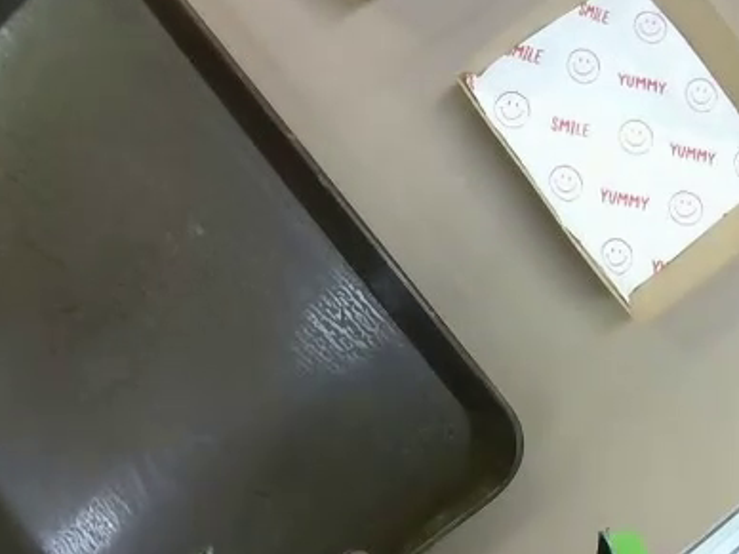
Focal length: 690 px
How far does the spot at pixel <139, 214> lie from the point of view of this shot? Tell me briefly.
Looks like 0.337 metres.

i need the depth for the spot at pixel <602, 332>
Tell me briefly.
Around 0.329 metres.

Report the depth value at the spot at pixel <551, 444>. Tell me briefly.
0.330 metres.

Find the real distance, not the image one, between the spot at pixel <583, 505> and the spot at pixel <233, 139>. Answer in a sentence.
That's roughly 0.255 metres.

Tell me the distance between the camera and the spot at pixel <155, 364>. Tell me briefly.
Around 0.337 metres.

how far away is the spot at pixel <233, 139> from the camera in this shot
Answer in a sentence.
It's 0.333 metres away.

